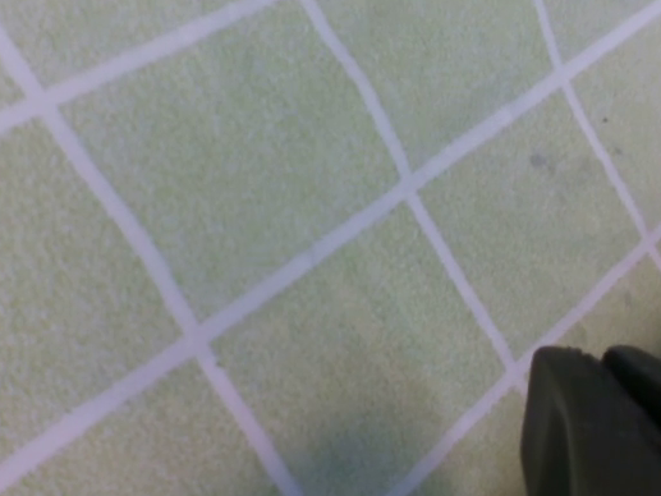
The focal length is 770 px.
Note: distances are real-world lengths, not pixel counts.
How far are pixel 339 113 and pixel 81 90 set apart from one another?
4.3 centimetres

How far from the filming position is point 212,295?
0.116 m

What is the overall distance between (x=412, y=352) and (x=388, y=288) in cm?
1.2

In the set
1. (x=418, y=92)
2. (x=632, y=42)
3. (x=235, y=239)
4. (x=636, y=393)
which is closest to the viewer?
(x=636, y=393)

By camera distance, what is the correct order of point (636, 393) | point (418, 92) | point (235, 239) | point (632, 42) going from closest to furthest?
1. point (636, 393)
2. point (235, 239)
3. point (418, 92)
4. point (632, 42)

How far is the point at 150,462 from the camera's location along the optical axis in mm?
108

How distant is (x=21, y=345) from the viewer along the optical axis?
4.03 inches

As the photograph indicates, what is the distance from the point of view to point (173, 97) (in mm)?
118

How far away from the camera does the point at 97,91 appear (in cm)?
11.3

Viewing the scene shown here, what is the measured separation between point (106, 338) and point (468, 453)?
0.066 m

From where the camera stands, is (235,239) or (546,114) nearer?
(235,239)

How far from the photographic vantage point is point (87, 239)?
10.9 centimetres

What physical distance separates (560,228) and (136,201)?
84 mm

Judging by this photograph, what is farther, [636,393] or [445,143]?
[445,143]

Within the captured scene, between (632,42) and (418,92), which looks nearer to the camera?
(418,92)

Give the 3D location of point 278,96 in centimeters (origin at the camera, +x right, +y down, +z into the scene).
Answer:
(-0.9, -2.5, 12.6)

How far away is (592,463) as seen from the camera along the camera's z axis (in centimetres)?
7.8

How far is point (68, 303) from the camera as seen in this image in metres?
0.106

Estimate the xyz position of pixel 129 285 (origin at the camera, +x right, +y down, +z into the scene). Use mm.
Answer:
(-29, 5, 110)

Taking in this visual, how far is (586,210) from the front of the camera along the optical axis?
158mm

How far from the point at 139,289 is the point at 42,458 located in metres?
0.026

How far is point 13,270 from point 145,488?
35mm

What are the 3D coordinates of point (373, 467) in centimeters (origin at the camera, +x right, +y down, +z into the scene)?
(0.7, 3.5, 12.5)
